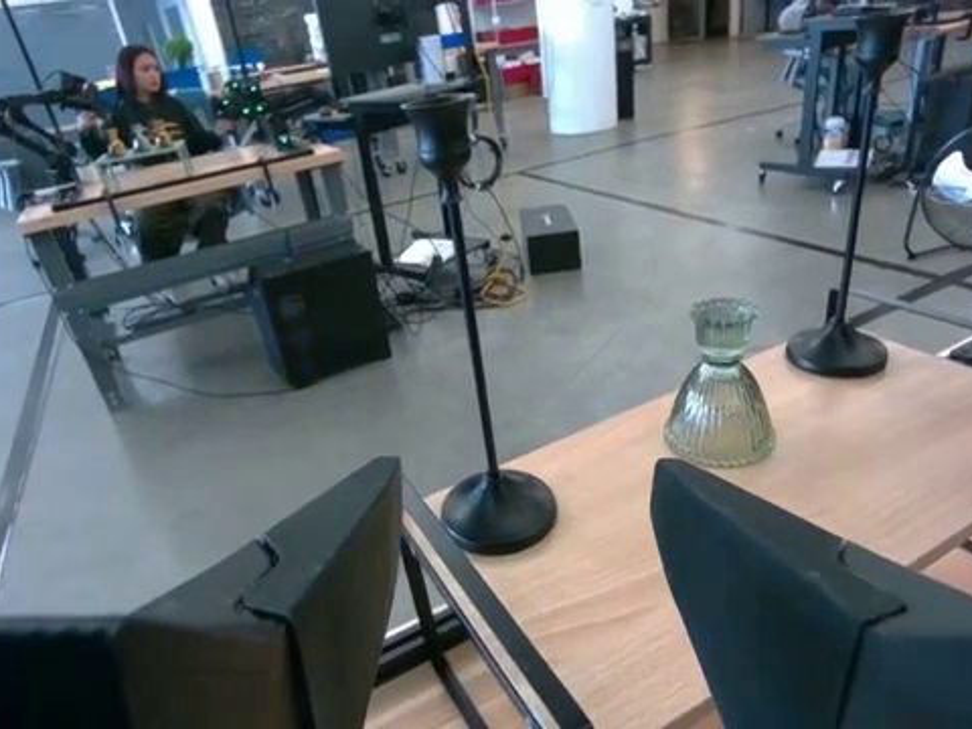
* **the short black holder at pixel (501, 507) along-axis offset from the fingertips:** 8.9 inches
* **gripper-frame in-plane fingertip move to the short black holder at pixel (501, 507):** right 0.3 inches / down 5.7 inches
